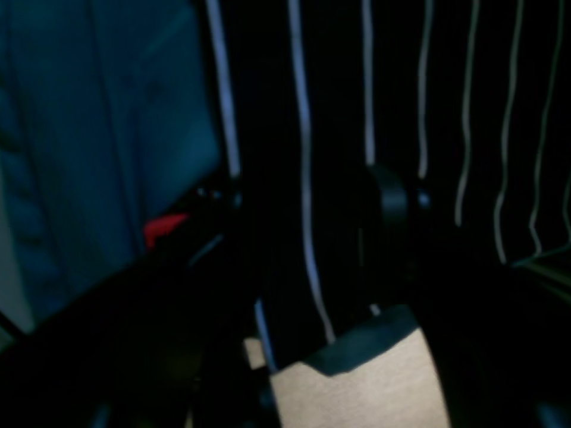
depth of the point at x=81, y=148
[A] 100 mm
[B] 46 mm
A
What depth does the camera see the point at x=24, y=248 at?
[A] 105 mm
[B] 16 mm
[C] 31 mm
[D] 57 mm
A
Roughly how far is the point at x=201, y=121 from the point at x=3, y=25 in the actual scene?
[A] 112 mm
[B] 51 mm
B
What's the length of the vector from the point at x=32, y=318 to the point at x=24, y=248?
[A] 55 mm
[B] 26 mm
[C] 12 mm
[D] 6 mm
B
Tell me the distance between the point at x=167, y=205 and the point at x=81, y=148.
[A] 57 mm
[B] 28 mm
B
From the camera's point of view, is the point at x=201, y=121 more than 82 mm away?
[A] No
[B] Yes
B
